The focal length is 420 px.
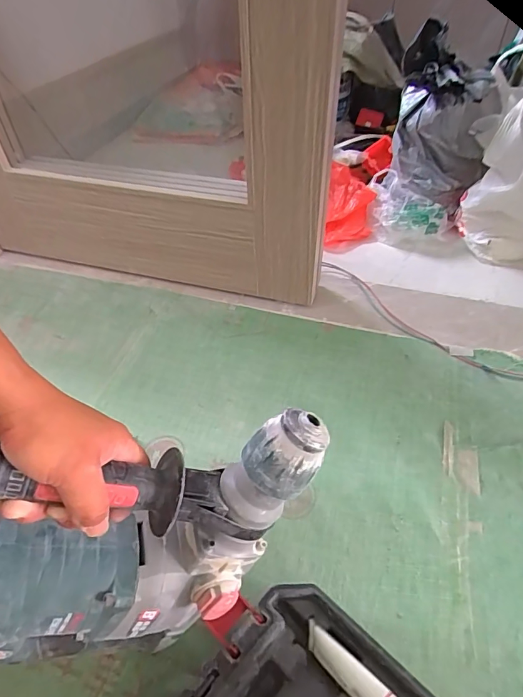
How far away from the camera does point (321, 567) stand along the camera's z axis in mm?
544

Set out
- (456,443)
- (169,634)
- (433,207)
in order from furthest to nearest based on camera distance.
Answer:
(433,207), (456,443), (169,634)

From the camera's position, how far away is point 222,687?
1.341 ft

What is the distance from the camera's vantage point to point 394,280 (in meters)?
0.95

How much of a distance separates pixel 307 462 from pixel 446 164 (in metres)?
0.96

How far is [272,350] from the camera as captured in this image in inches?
32.14

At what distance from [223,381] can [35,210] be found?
582mm

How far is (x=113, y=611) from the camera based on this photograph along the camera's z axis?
33.7cm

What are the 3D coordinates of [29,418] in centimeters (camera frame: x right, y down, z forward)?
(-14.5, 4.4, 26.2)

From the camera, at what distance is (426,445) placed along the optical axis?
0.66 meters

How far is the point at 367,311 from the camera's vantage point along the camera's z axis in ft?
2.85

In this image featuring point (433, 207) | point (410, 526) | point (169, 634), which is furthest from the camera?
point (433, 207)

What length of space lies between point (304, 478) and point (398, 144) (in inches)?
37.50

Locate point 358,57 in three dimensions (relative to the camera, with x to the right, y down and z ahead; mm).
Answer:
(269, -807, 1169)

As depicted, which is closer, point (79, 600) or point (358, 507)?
point (79, 600)

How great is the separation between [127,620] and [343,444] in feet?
1.32

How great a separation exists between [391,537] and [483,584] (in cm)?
11.7

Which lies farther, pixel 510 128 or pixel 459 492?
pixel 510 128

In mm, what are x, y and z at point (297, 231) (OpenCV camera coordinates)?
(66, -215, 772)

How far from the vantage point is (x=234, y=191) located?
0.82m

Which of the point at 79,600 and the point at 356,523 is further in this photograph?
the point at 356,523

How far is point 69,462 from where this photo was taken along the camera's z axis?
26.5 cm

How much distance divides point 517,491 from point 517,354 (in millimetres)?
287
